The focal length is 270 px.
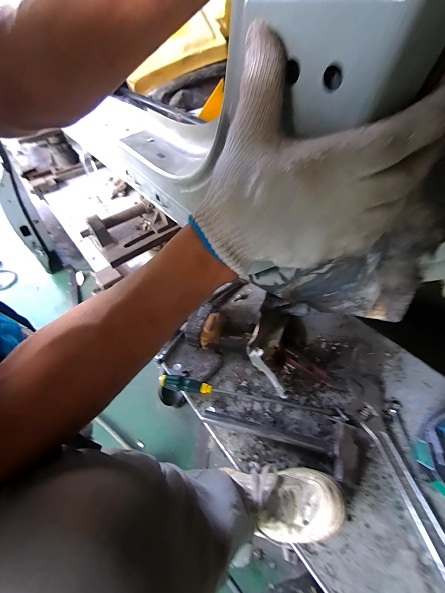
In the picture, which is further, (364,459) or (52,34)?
(364,459)

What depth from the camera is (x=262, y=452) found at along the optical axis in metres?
0.57

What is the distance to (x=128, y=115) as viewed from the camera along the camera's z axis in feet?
1.90

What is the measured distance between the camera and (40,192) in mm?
1435

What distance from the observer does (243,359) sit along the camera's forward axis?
0.71 m

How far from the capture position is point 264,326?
425 mm

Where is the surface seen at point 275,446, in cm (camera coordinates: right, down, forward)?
(11.4, 32.3, 57.7)

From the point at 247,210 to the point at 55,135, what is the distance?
70.66 inches

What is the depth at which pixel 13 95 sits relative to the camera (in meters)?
0.24

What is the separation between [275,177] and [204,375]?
0.59m

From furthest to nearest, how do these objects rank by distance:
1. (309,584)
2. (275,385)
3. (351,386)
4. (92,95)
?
(309,584) > (351,386) > (275,385) > (92,95)

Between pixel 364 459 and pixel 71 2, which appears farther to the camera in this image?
pixel 364 459

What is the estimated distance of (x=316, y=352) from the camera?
705 mm

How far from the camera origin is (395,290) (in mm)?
296

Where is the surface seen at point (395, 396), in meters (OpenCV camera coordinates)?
(0.408, 0.235, 0.631)

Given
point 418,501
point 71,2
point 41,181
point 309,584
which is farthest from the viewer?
point 41,181

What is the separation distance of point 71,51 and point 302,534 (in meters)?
0.70

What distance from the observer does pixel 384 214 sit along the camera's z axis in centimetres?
18.0

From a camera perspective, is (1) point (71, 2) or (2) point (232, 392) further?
(2) point (232, 392)

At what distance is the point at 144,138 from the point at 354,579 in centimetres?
84.7

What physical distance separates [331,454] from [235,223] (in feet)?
1.79

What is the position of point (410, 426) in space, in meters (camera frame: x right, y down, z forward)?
(0.414, 0.287, 0.589)

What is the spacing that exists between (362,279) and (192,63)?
2.566 feet
